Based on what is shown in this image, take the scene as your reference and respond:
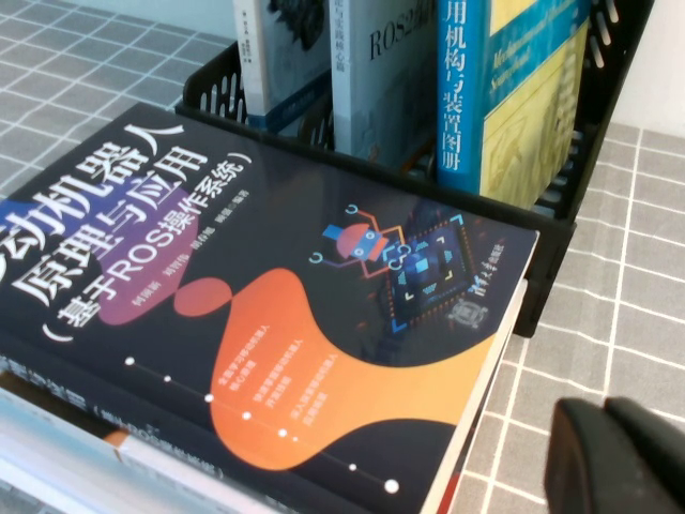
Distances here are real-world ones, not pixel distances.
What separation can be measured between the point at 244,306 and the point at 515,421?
0.17 meters

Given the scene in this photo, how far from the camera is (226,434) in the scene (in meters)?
0.24

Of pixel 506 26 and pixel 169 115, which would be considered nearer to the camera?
pixel 506 26

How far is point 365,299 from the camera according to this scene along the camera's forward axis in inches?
11.25

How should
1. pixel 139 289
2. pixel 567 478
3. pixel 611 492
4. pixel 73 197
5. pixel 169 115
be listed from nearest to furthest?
pixel 611 492
pixel 567 478
pixel 139 289
pixel 73 197
pixel 169 115

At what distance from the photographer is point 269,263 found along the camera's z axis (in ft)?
0.99

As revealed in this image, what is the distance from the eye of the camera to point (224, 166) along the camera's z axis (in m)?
0.35

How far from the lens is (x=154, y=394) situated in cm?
25.6

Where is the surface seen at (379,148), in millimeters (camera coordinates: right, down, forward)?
(27, -86, 456)

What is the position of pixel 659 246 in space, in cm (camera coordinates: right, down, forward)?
(22.5, -1.7, 46.3)

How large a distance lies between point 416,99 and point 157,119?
0.648 ft

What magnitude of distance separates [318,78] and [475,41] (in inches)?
8.87

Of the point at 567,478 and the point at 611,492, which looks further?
the point at 567,478

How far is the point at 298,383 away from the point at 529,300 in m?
0.18

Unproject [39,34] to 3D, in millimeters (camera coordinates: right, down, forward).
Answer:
(-295, -232, 642)

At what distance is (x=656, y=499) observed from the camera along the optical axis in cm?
8.2

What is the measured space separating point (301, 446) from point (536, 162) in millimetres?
300

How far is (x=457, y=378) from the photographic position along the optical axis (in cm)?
25.7

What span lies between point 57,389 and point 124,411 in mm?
34

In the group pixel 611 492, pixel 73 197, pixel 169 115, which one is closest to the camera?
pixel 611 492

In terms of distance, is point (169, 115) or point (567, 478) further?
point (169, 115)

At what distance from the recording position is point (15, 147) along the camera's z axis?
51.3 cm

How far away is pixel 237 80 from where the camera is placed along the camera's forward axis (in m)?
0.48
